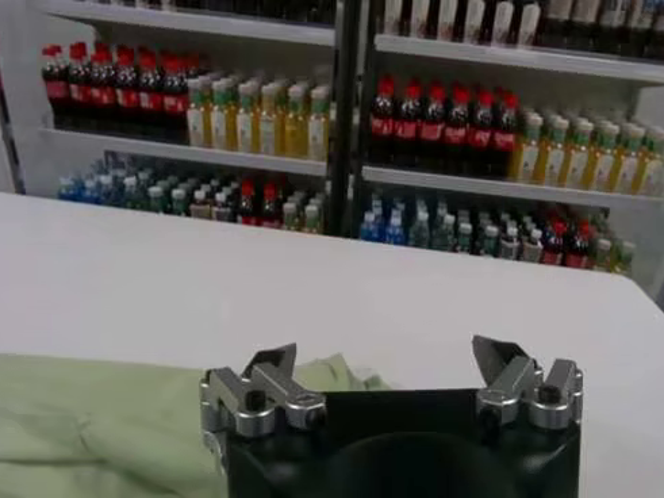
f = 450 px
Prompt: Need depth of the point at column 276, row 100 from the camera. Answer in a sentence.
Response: It's about 52.1 inches away.

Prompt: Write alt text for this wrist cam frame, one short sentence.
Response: A gripper over a white table with a green cloth on it and shelves of bottled drinks behind.

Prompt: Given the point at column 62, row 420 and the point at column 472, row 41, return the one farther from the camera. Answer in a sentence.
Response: The farther one is the point at column 472, row 41.

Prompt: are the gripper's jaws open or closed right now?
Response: open, spread apart

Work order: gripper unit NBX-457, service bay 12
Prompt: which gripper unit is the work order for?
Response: NBX-457

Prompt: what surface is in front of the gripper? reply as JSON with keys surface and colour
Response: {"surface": "table", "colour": "white"}

